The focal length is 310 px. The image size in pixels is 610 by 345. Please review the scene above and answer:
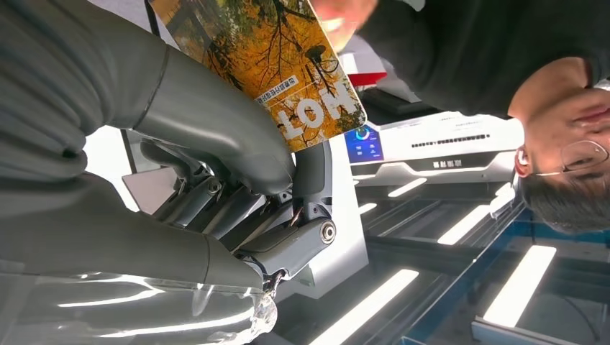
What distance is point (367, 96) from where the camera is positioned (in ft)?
3.481
